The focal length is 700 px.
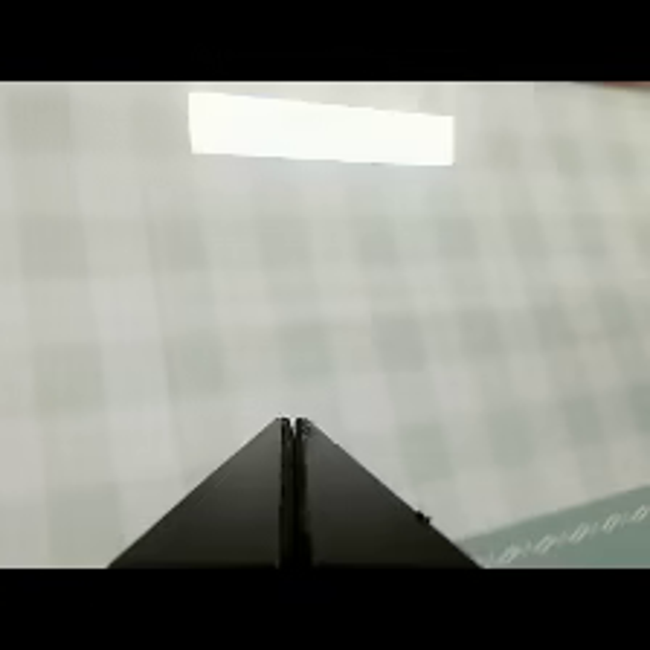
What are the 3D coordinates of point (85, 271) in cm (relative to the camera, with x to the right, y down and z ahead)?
(-12.8, -3.8, 41.2)

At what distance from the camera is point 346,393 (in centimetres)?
46.5

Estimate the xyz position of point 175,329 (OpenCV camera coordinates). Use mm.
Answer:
(-78, -4, 426)

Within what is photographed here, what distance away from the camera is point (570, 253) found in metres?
0.586

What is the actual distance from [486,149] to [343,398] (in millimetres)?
265

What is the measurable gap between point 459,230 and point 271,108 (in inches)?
6.70

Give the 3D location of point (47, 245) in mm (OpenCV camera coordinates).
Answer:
(-149, -53, 407)

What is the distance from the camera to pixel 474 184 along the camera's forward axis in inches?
22.28

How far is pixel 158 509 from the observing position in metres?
0.394

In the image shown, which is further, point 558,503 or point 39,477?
point 558,503

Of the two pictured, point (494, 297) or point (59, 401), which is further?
point (494, 297)

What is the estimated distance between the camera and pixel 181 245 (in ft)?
1.453

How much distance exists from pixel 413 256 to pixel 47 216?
9.98 inches

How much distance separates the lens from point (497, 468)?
0.498 meters

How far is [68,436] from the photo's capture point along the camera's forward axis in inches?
15.12

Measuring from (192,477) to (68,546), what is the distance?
7.7cm

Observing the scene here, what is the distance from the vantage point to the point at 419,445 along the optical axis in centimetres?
47.7

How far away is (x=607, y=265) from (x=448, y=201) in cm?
16.6

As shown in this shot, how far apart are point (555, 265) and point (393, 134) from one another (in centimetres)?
17.3

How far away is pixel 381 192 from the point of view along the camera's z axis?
0.522 metres

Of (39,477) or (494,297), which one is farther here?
(494,297)
